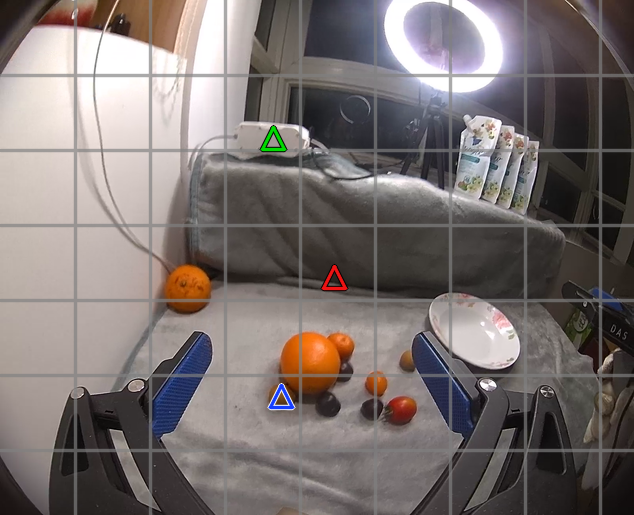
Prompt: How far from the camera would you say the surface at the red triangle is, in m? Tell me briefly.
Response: The surface at the red triangle sits about 0.419 meters away.

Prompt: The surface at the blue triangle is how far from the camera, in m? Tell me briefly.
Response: It's roughly 0.219 meters from the lens.

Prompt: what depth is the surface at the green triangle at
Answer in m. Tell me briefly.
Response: I'd say 0.352 meters.

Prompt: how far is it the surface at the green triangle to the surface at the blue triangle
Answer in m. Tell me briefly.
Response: That's roughly 0.362 meters.

